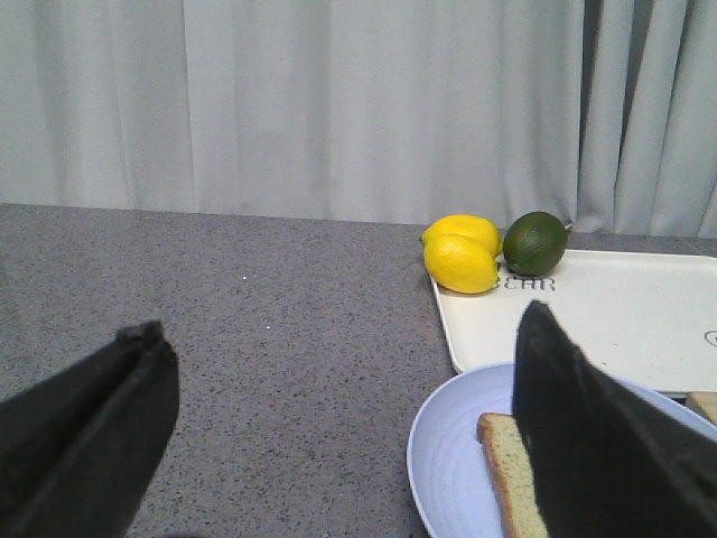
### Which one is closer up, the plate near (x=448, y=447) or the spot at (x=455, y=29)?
the plate near (x=448, y=447)

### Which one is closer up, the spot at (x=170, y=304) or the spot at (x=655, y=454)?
the spot at (x=655, y=454)

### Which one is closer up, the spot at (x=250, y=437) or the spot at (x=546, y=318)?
the spot at (x=546, y=318)

